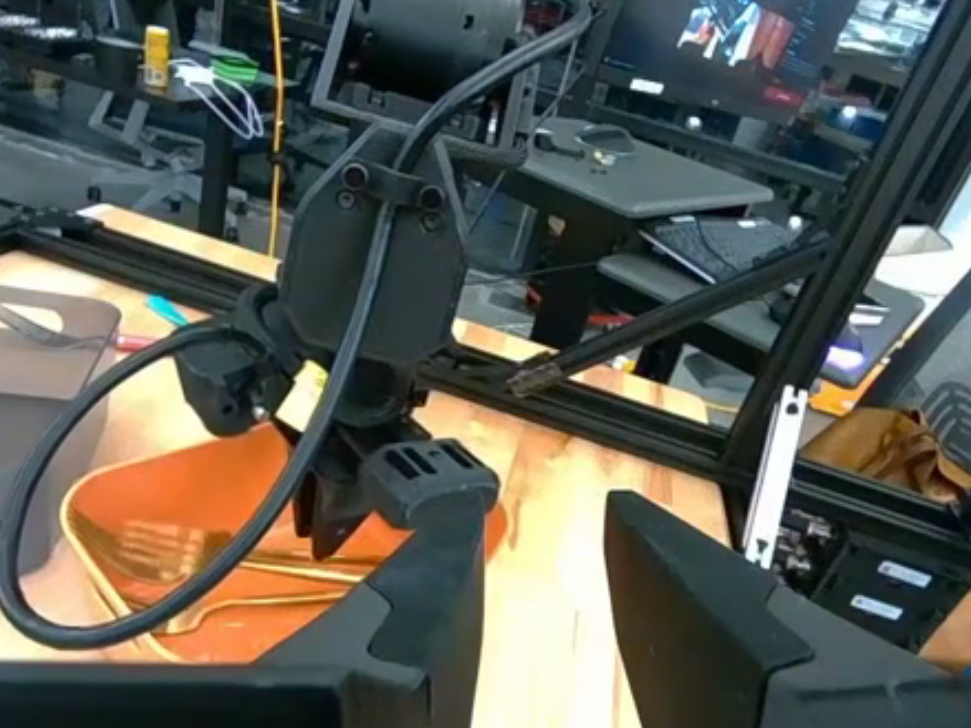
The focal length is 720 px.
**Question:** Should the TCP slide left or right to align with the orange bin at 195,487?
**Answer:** left

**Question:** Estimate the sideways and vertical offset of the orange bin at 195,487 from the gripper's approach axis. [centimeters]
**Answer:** 16.6 left, 12.9 down

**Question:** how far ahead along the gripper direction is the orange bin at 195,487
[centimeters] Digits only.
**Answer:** 25.8

